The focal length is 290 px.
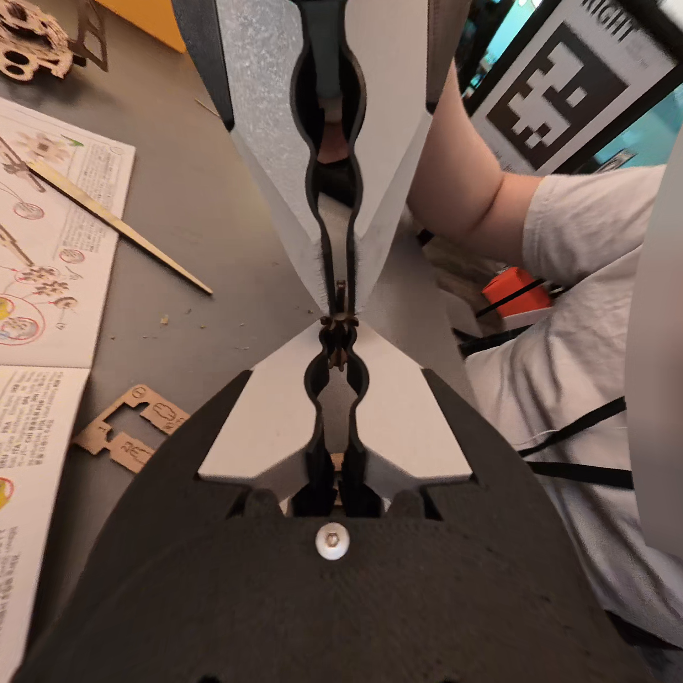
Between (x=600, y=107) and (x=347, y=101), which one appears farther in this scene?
(x=600, y=107)

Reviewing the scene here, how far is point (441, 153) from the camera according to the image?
273 millimetres

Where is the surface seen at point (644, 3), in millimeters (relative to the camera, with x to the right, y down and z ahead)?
(433, -483, 409)

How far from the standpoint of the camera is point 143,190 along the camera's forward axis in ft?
0.581

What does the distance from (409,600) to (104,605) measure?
0.049 meters

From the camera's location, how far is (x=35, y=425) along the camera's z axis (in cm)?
9.5

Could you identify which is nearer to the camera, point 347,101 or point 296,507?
point 347,101

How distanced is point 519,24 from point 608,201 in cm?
348.2

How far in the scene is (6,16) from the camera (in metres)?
0.156

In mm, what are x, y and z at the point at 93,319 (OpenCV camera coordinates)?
(-112, -10, 129)

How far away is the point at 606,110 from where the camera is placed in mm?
477

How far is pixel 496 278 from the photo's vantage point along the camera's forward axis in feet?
7.459

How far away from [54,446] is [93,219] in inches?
4.73

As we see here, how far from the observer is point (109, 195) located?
0.163 meters

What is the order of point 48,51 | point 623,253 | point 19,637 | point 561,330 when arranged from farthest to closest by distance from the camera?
1. point 561,330
2. point 623,253
3. point 48,51
4. point 19,637

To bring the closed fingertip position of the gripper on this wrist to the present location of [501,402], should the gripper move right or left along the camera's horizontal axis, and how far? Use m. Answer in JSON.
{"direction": "right", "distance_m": 0.205}

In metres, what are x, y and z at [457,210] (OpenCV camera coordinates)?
(0.132, -0.149, 0.326)

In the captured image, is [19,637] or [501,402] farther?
[501,402]

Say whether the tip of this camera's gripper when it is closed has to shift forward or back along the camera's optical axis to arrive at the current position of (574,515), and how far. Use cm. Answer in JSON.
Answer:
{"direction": "forward", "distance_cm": 13.1}

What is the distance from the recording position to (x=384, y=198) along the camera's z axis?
0.088 metres

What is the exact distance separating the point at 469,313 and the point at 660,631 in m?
0.475

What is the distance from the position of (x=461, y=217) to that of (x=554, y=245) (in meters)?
0.103

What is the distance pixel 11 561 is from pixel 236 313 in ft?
0.410

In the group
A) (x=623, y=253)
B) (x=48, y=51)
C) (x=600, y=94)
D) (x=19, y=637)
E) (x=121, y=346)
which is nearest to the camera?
(x=19, y=637)

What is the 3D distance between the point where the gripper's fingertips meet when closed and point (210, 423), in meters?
0.090

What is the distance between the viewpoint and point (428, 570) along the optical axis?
47mm

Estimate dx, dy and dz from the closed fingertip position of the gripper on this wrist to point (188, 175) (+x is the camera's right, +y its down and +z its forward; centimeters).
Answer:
(-10.8, -10.4, 5.1)
